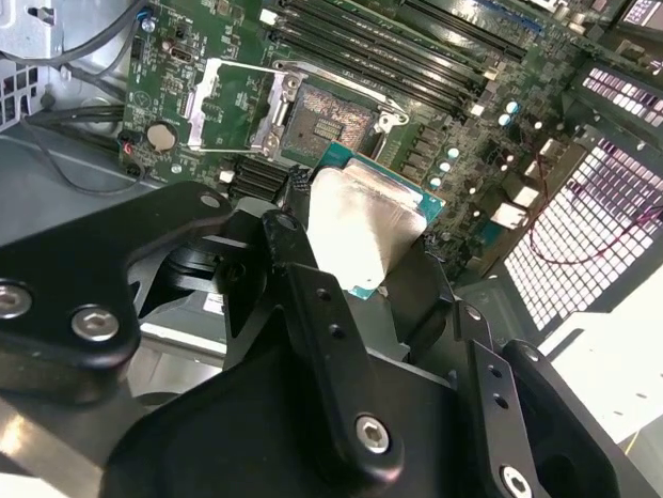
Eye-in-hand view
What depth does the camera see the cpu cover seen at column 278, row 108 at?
Approximately 29 cm
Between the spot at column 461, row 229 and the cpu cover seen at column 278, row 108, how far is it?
Approximately 18 cm
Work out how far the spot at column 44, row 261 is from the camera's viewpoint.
Approximately 7 cm
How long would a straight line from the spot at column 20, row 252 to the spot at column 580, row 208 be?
Approximately 30 cm
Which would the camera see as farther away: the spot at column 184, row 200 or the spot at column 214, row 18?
The spot at column 214, row 18
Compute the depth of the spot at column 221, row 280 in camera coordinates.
Approximately 11 cm
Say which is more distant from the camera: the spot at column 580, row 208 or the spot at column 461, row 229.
The spot at column 461, row 229
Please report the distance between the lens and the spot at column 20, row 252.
Approximately 7 cm
